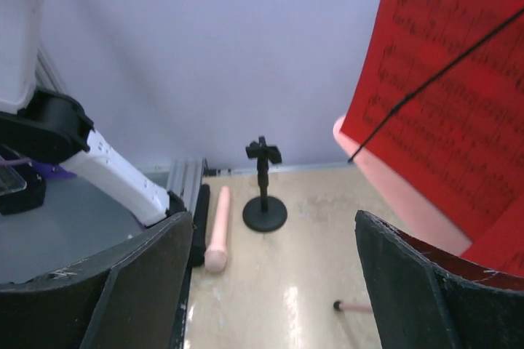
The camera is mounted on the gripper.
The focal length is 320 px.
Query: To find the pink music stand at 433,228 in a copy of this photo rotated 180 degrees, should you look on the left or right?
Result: left
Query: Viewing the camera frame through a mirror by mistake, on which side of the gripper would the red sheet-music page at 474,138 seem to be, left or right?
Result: left
